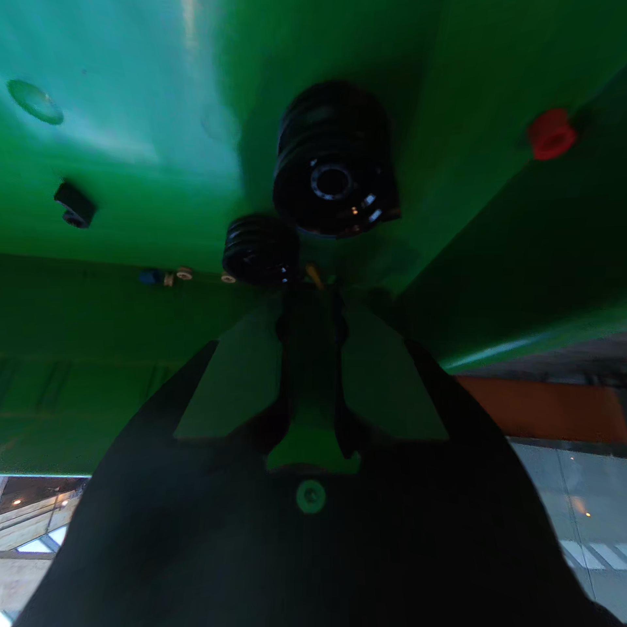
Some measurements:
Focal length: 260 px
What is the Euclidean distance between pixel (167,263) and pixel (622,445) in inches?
174.6 in
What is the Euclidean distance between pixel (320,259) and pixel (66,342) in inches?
5.3 in
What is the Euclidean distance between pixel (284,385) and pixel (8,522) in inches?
257.6 in
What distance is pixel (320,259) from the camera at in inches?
5.0 in
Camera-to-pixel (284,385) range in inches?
3.1 in
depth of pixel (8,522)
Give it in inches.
150.8 in
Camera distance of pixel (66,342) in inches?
5.2 in
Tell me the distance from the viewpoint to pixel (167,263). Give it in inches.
5.4 in
